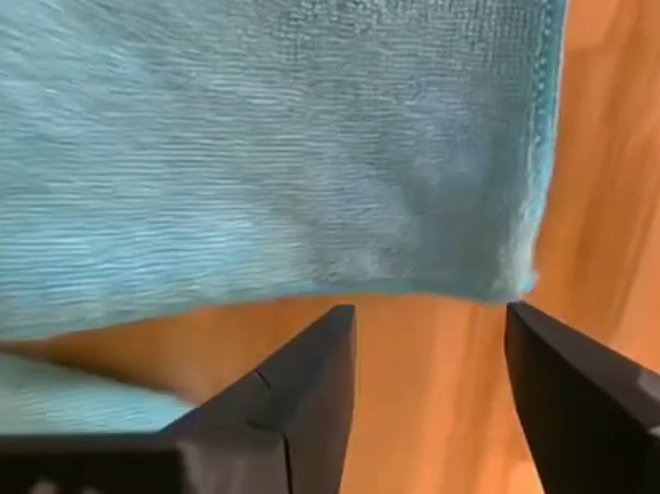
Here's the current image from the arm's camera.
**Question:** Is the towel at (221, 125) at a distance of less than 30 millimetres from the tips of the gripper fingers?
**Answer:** No.

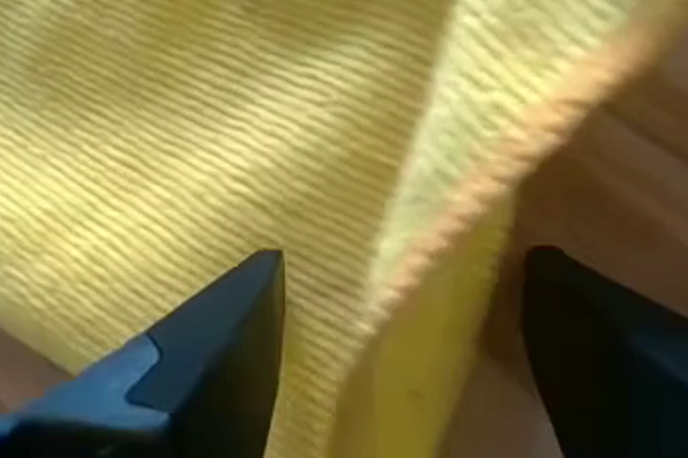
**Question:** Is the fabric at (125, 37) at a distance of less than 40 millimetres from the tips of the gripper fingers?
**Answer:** No.

